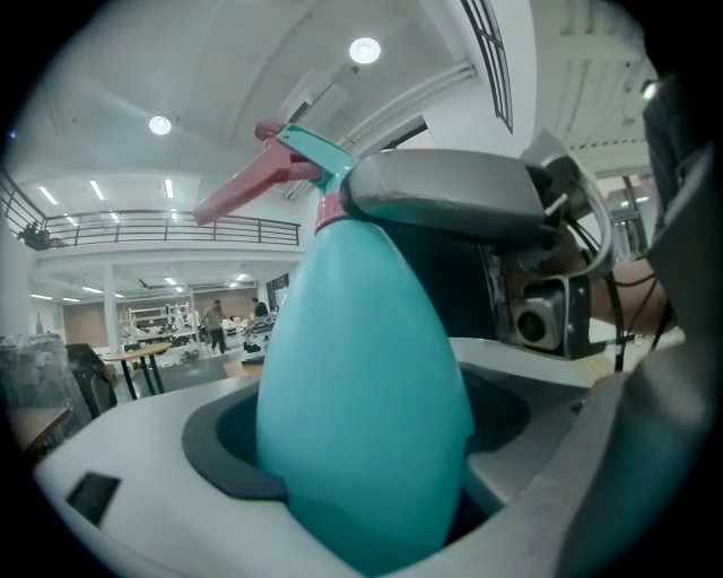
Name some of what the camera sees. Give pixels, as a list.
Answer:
- teal bottle [362, 371]

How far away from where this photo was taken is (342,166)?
0.120 meters

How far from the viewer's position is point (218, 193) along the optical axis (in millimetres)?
99
